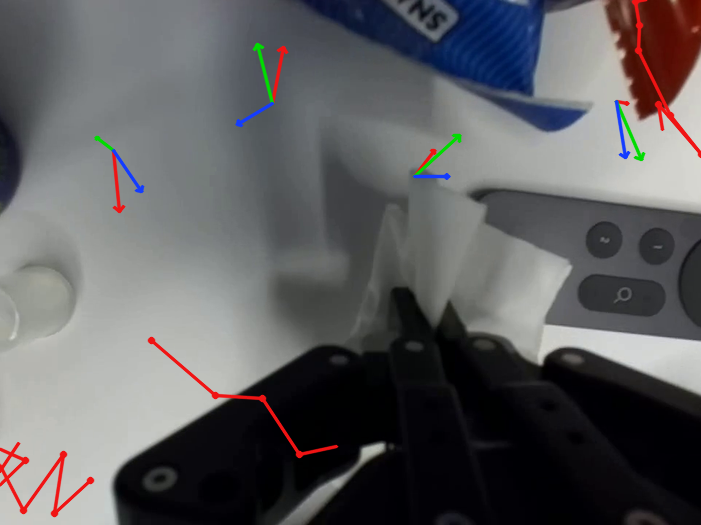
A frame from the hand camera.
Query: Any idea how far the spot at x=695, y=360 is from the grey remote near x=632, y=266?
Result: 4.8 cm.
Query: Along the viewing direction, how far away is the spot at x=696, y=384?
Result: 21.3 cm.
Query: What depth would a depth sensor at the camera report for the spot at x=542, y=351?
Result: 20.5 cm.
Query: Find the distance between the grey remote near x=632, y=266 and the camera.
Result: 20.0 cm.
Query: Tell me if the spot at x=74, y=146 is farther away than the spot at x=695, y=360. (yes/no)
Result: No.
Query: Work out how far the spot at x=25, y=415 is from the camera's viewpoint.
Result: 18.6 cm.
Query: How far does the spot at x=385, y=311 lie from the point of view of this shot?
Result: 17.2 cm.
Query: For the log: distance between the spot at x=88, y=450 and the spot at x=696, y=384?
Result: 23.0 cm.
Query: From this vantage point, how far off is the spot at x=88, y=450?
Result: 19.0 cm.
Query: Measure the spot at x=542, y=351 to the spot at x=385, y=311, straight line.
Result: 7.1 cm.
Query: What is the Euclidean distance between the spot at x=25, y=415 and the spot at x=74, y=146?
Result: 9.8 cm.
